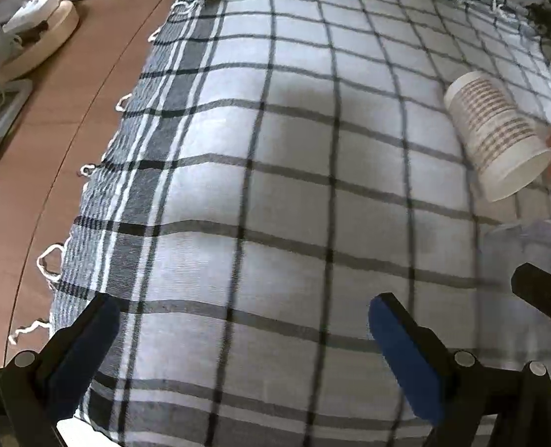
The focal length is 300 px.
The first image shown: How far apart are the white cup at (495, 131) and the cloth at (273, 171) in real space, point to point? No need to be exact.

~17 centimeters.

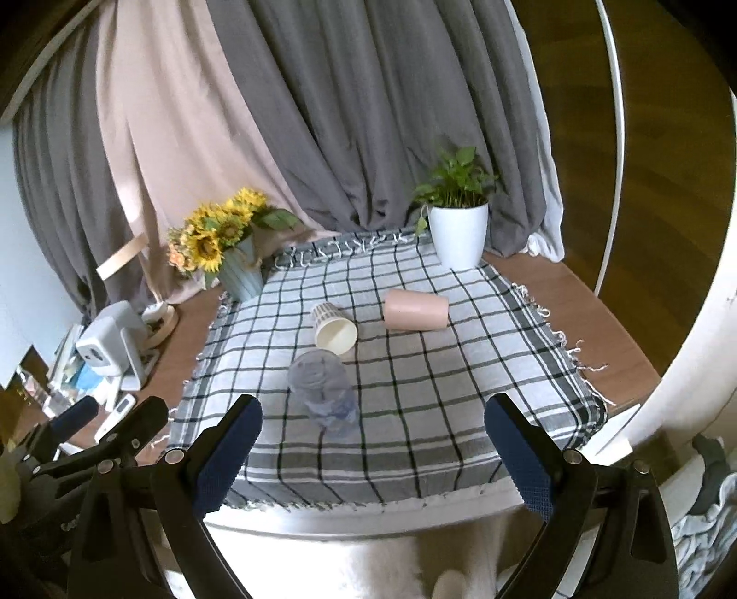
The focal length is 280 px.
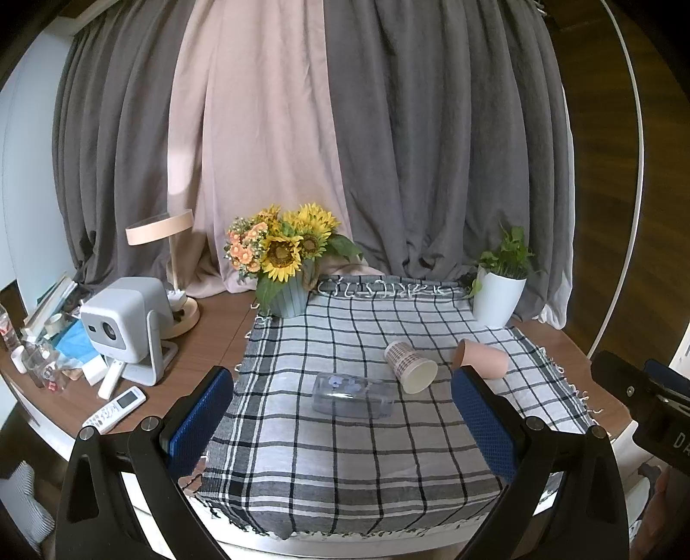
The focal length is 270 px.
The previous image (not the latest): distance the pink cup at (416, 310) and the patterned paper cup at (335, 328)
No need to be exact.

~14 centimeters.

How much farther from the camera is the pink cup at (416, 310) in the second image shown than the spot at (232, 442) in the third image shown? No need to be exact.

13 centimeters.

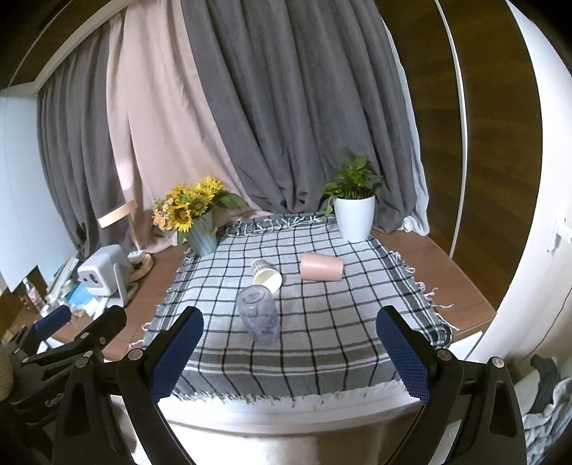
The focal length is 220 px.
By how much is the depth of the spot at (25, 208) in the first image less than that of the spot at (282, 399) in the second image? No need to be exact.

23 centimeters.

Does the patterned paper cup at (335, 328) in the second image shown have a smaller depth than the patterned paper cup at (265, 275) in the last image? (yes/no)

Yes.

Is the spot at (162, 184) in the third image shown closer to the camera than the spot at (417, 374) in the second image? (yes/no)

No.

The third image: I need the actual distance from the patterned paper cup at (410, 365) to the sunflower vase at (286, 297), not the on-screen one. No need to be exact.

~34 centimeters.

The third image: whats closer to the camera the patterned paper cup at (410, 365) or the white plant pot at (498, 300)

The patterned paper cup.

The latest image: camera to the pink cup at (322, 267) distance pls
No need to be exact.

~55 centimeters.

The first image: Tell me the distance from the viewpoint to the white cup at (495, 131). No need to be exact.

~17 centimeters.

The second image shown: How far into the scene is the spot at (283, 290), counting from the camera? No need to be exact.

~70 centimeters.

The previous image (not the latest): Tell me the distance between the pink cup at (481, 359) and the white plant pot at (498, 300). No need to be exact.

~22 centimeters.

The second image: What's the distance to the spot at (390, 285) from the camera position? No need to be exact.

~63 centimeters.

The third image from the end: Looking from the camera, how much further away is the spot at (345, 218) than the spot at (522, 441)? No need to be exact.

~67 centimeters.

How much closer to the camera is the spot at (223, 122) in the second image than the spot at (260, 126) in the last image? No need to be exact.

16 centimeters.

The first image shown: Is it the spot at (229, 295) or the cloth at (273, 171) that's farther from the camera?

The cloth at (273, 171).

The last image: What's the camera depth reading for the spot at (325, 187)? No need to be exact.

~66 centimeters.

